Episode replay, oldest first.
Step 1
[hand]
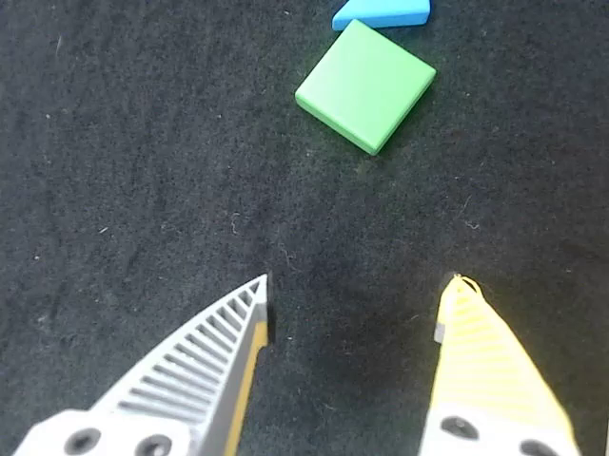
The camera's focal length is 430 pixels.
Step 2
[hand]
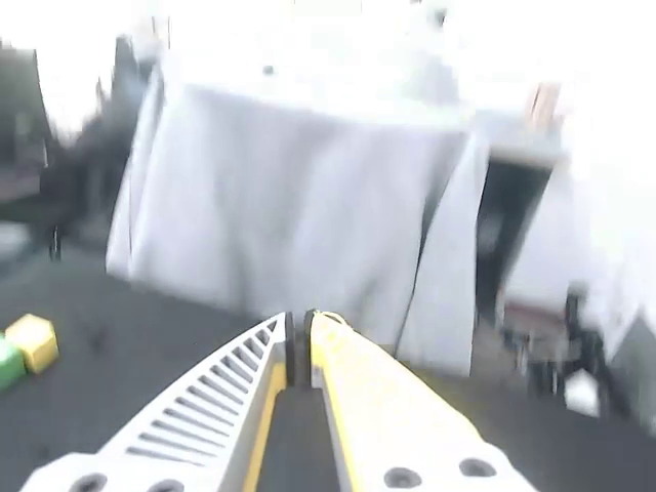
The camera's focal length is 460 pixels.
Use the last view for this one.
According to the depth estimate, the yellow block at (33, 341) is 44.7 centimeters from the camera.
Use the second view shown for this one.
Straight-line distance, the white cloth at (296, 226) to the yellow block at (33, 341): 33.9 centimeters.
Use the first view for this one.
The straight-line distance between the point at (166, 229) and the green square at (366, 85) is 8.8 centimeters.
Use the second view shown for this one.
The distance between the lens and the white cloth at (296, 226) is 65.2 centimeters.
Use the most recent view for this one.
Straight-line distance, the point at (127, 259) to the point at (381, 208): 39.5 centimeters.
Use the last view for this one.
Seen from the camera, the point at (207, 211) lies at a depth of 65.1 centimeters.
